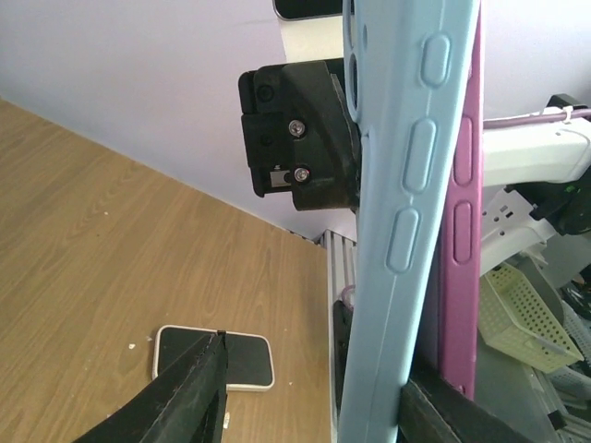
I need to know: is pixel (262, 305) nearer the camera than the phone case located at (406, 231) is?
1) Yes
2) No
2

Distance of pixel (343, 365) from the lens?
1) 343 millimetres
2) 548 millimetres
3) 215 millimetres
2

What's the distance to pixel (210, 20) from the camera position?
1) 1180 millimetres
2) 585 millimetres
2

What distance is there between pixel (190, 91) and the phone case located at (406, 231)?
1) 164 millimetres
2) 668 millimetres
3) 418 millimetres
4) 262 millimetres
2

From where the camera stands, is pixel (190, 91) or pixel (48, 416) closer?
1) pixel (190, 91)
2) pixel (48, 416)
2

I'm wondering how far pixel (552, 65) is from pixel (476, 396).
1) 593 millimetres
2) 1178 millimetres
1

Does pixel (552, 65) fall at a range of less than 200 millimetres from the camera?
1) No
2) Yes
1

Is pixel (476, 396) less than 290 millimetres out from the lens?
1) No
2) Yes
1

